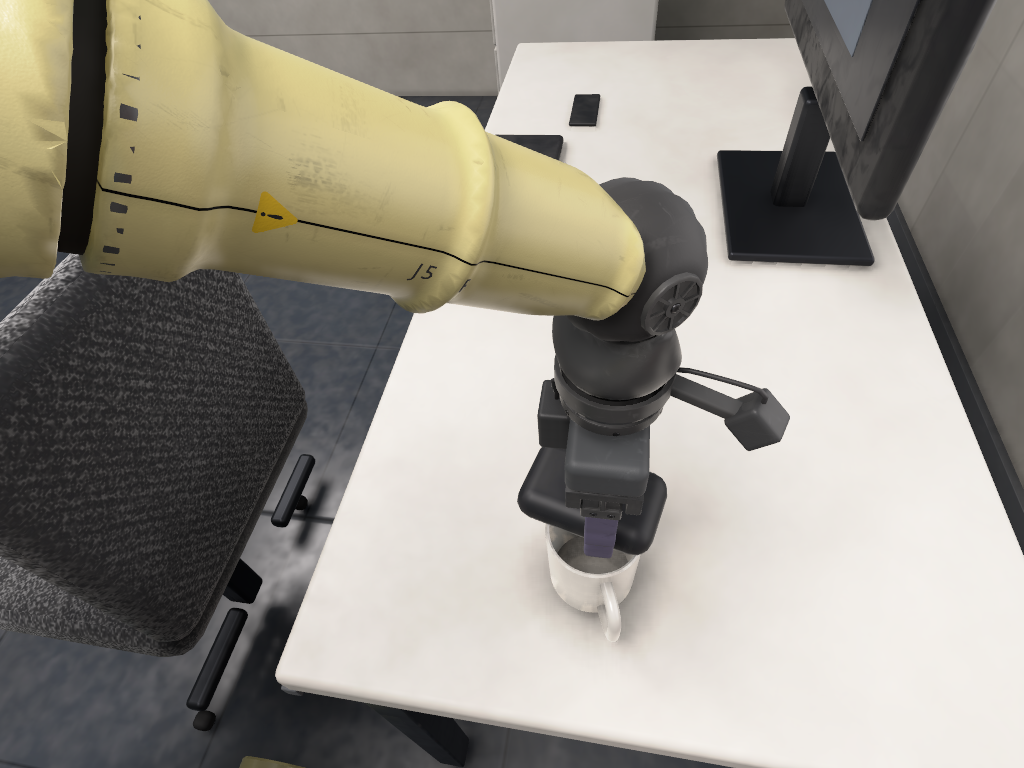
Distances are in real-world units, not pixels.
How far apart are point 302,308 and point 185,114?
200.7 cm

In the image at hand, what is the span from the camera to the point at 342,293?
2.046 meters

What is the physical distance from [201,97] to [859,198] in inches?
25.90

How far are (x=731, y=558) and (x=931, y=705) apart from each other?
18.7 centimetres

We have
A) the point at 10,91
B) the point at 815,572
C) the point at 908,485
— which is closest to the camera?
the point at 10,91

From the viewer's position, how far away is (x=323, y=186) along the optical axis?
15.1 centimetres

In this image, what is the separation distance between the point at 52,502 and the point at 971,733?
0.835 metres

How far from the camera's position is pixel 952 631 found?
52.0cm

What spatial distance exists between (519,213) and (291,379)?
0.848m

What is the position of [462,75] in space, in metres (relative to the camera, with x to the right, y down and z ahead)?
(-0.247, -1.539, 2.892)

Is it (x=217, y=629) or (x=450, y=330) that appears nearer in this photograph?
(x=450, y=330)

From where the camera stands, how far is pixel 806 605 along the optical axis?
54.4 centimetres

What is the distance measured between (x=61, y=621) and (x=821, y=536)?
3.170ft

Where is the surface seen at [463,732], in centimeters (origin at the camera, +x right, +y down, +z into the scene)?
(-9.1, 65.1, 108.2)

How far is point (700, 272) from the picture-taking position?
25.6cm

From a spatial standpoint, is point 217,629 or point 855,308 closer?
point 855,308

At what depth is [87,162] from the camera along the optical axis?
0.121 metres

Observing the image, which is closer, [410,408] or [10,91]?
[10,91]

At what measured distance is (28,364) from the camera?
0.525 metres

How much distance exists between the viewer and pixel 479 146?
0.590ft

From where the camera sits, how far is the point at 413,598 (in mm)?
576

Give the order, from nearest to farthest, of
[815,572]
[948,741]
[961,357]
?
[948,741] → [815,572] → [961,357]

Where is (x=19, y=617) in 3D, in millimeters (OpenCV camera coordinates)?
(-683, 324, 804)
